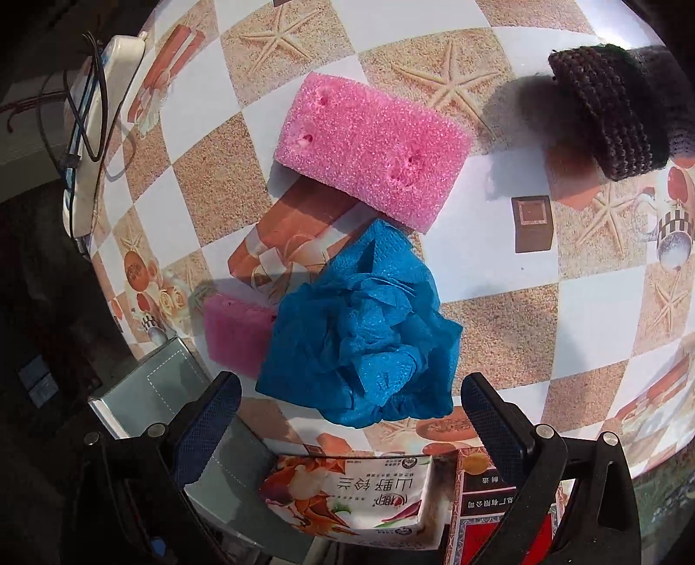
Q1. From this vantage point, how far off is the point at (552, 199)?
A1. about 8.7 centimetres

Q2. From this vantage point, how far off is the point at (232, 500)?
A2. about 18.0 centimetres

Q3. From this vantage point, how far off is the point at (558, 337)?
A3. about 11.1 centimetres

